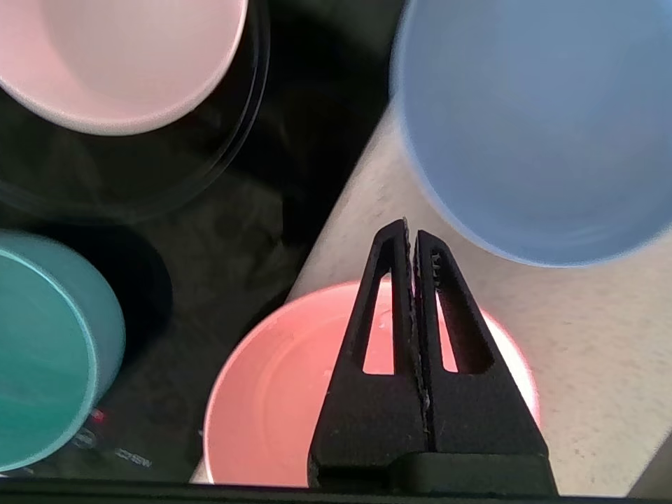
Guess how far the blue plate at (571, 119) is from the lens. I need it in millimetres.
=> Around 266 mm.
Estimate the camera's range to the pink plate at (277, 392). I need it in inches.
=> The depth is 11.1 in.
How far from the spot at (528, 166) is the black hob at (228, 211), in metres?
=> The distance is about 0.181 m.
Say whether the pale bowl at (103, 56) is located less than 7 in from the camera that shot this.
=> no
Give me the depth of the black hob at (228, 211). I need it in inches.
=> Depth: 10.6 in.
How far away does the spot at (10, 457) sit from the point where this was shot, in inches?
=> 9.1 in from the camera.
